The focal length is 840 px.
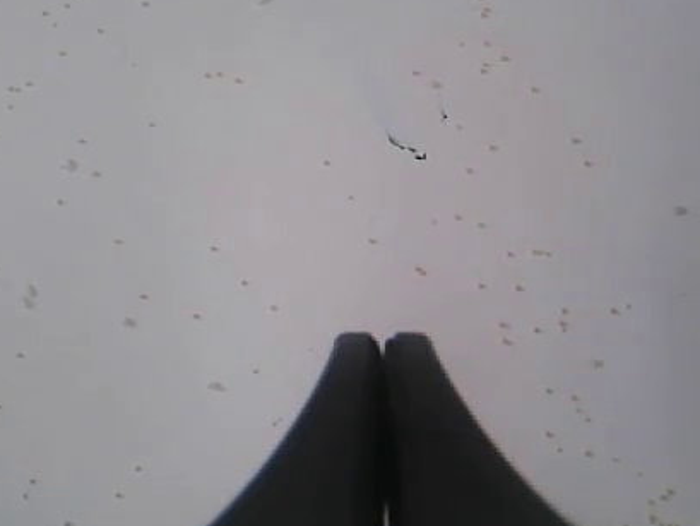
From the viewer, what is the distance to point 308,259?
29.0cm

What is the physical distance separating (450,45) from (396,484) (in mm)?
214

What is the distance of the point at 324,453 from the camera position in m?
0.087

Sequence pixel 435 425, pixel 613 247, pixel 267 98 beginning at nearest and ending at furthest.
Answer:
pixel 435 425
pixel 613 247
pixel 267 98

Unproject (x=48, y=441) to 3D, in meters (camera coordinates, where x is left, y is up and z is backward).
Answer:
(0.108, -0.063, -0.315)

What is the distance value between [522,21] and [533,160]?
0.046 metres

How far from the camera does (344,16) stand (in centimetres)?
28.6

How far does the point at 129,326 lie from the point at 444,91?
139 mm

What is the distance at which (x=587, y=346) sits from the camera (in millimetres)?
268

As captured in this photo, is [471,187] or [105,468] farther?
[105,468]

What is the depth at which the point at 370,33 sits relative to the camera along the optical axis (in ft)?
0.930

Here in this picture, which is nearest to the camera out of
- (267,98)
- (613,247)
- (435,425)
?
(435,425)

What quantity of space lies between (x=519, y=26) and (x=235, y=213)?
0.382 ft

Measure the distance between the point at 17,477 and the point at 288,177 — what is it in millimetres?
146

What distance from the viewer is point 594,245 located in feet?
0.876

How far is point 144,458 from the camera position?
30.6 cm

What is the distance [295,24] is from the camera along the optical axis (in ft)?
0.951

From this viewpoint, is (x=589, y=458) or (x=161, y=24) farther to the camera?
(x=161, y=24)

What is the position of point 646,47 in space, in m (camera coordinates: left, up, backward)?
(-0.094, 0.068, -0.261)

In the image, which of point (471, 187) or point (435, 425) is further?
point (471, 187)

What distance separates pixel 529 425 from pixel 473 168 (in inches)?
3.29

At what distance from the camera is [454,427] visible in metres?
0.091

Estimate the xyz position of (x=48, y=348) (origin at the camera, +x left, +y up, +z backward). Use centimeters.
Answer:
(10.9, -3.0, -31.5)
